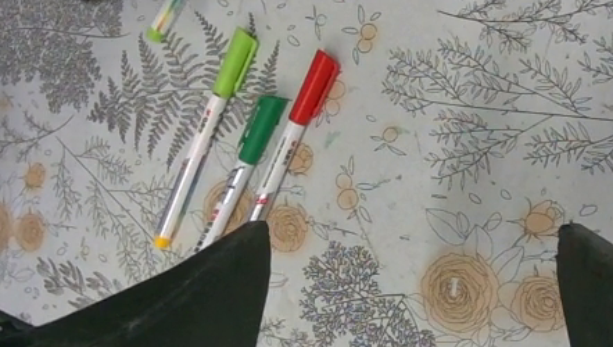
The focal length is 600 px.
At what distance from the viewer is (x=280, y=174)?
13.60 inches

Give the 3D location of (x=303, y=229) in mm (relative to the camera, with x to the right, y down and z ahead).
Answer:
(-1, 31, 343)

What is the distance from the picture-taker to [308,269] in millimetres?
340

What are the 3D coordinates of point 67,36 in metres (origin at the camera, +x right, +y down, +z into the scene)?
(-0.165, -0.097, 0.457)

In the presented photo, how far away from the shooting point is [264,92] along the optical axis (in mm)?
362

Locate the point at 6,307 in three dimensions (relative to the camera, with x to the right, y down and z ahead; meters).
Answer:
(-0.211, 0.096, 0.474)

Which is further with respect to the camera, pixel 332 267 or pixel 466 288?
pixel 332 267

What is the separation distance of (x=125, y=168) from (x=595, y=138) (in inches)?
11.62

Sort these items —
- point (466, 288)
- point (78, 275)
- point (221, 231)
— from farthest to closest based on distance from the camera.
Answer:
point (78, 275), point (221, 231), point (466, 288)

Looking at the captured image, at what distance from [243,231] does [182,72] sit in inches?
10.87

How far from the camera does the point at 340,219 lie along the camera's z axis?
33.0 cm

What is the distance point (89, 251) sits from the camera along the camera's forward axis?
0.43m

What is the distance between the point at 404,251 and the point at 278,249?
0.08 m

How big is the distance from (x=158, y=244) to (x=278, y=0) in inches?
6.48

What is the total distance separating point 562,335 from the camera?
0.26 m

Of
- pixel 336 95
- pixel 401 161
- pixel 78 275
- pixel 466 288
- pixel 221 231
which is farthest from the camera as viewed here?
pixel 78 275

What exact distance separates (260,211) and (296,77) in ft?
0.26

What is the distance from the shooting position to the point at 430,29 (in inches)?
12.12

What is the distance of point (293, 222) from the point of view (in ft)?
1.14

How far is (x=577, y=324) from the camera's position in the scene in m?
0.12

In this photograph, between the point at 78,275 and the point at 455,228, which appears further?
the point at 78,275

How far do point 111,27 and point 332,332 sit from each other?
25.7 cm
